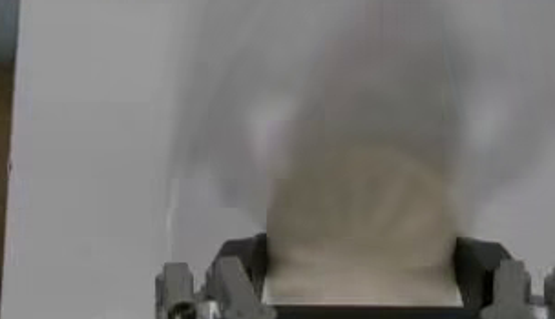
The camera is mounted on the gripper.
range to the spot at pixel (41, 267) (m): 0.268
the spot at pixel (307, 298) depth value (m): 0.232
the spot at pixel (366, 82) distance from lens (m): 0.237
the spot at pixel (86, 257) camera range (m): 0.266
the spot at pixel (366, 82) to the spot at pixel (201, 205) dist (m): 0.081
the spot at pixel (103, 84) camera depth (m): 0.257
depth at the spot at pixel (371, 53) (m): 0.234
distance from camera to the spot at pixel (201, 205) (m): 0.242
